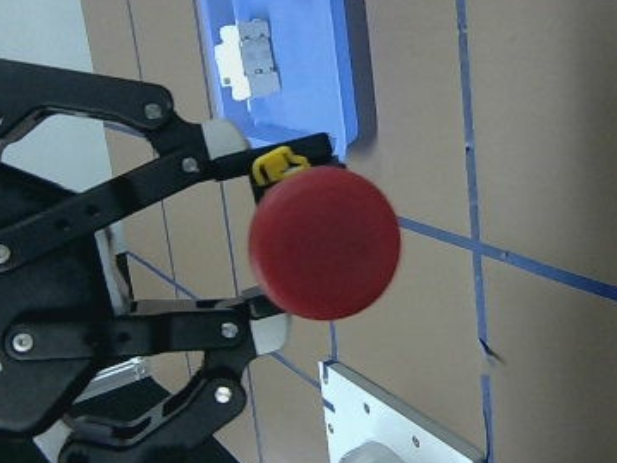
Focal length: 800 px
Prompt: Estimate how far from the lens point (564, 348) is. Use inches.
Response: About 22.1 inches.

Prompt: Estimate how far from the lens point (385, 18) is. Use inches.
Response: About 25.0 inches.

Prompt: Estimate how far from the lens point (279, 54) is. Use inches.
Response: About 30.9 inches.

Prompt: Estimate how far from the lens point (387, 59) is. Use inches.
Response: About 25.5 inches.

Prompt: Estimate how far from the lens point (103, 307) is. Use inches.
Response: About 9.2 inches.

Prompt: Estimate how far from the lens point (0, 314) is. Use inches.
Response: About 9.0 inches.

